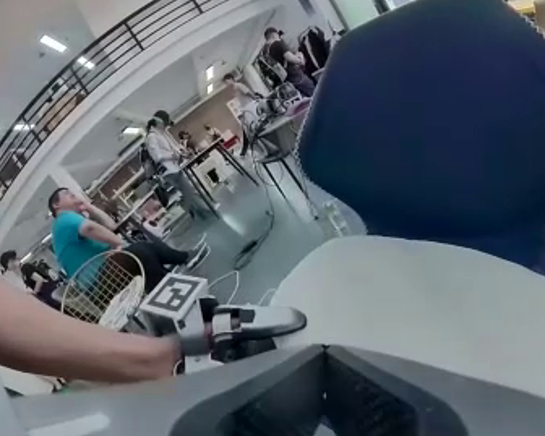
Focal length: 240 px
which one is more distant the point at <270, 115> or the point at <180, 122> -> The point at <180, 122>.
which one is more distant the point at <130, 123> or the point at <435, 180> -> The point at <130, 123>.
which one is more distant the point at <377, 172> or the point at <156, 96> -> The point at <156, 96>.
What distance is the point at <326, 44> from the camera at? -> About 3.38 m.
Using depth, how far is the point at <326, 44> from the point at <156, 96>? -> About 3.63 m.
